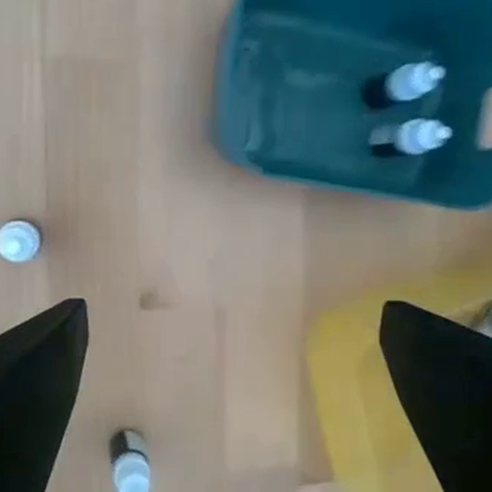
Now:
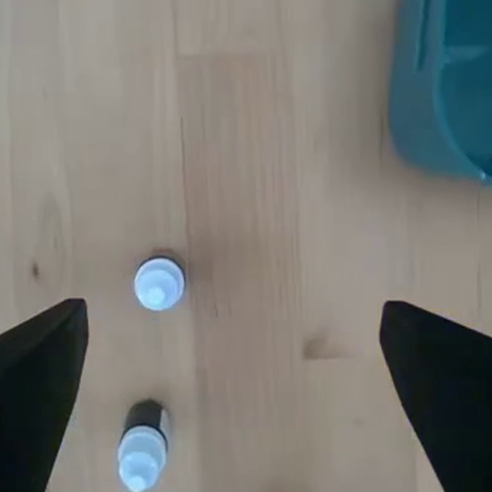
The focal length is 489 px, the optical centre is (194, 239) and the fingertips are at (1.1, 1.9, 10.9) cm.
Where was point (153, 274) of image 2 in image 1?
[13, 233]
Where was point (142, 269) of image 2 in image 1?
[3, 229]
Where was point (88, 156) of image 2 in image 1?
out of view
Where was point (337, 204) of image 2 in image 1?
[169, 186]
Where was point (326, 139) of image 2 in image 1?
[163, 135]
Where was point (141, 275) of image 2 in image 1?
[2, 234]
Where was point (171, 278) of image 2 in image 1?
[29, 237]
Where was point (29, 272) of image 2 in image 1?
out of view
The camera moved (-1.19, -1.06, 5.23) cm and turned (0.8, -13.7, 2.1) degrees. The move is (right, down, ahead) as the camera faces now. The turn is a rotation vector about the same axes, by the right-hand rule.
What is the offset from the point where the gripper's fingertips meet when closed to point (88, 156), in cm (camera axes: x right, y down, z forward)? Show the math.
In image 1: out of view, so can't triangulate
Estimated depth: about 20.2 cm
Right of the camera = (x - centre x) * depth / focal length = (88 - 194) * 20.2 / 489 = -4.4 cm
Down from the camera = (y - centre y) * depth / focal length = (156 - 239) * 20.2 / 489 = -3.4 cm
From the fingertips = (right, down, depth) - fingertips = (-4.4, -3.4, 20.2) - (1.1, 1.9, 10.9) = (-5.5, -5.3, 9.3) cm
Is that point where the fingertips would close? no
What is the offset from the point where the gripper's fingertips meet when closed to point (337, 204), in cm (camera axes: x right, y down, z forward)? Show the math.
In image 1: (169, 186)
Lens distortion: small
Corrected for the turn = (169, 186) rotated by (-0.8, 13.7, -2.1) degrees = (285, 191)
Parallax in x = 285 - 337 = -52 px
Pixels from centre = 285 - 194 = 91 px
Depth = (focal length * move right - pixels from centre * move ahead) / parallax = (489 * (-1.19) - 91 * 5.23) / (-52) = (-581.91 - 475.93) / (-52) = -1057.84 / (-52) = 20.3 cm
Right of the camera = (x - centre x) * depth / focal length = (337 - 194) * 20.3 / 489 = 5.9 cm
Down from the camera = (y - centre y) * depth / focal length = (204 - 239) * 20.3 / 489 = -1.5 cm
From the fingertips = (right, down, depth) - fingertips = (5.9, -1.5, 20.3) - (1.1, 1.9, 10.9) = (4.8, -3.4, 9.4) cm
Is that point where the fingertips would close? no
